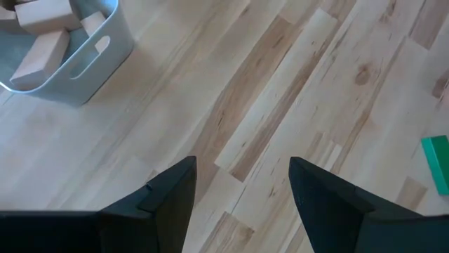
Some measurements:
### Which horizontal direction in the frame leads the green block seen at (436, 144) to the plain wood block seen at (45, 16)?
Left

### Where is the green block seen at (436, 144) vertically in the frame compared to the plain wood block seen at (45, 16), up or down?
Down

